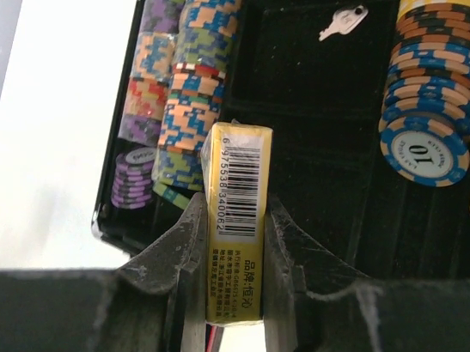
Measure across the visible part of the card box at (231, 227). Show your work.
Real span ≈ 6.5 cm
Opposite edges: (226, 325), (238, 123)
Span in pixels = √((238 − 226)² + (325 − 123)²) = 202 px
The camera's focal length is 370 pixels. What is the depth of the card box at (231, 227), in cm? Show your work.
Depth = focal length × real span ÷ span in pixels = 370 × 6.5 ÷ 202 = 11.9 cm
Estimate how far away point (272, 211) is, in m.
0.119
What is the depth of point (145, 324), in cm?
4.9
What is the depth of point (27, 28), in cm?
47.6
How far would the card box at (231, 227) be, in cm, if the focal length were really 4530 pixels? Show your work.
Depth = focal length × real span ÷ span in pixels = 4530 × 6.5 ÷ 202 = 145.8 cm
